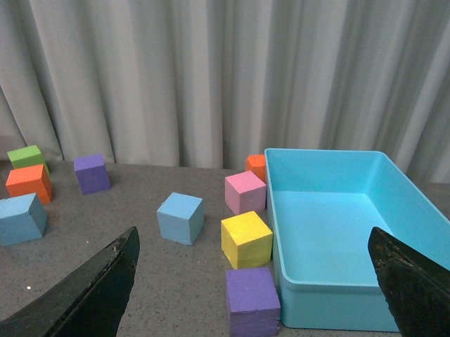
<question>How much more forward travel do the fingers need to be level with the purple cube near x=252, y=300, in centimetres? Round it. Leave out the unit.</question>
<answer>13</answer>
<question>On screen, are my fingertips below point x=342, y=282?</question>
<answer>no</answer>
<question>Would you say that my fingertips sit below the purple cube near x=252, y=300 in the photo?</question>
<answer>no</answer>
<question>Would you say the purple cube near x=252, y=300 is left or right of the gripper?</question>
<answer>right</answer>
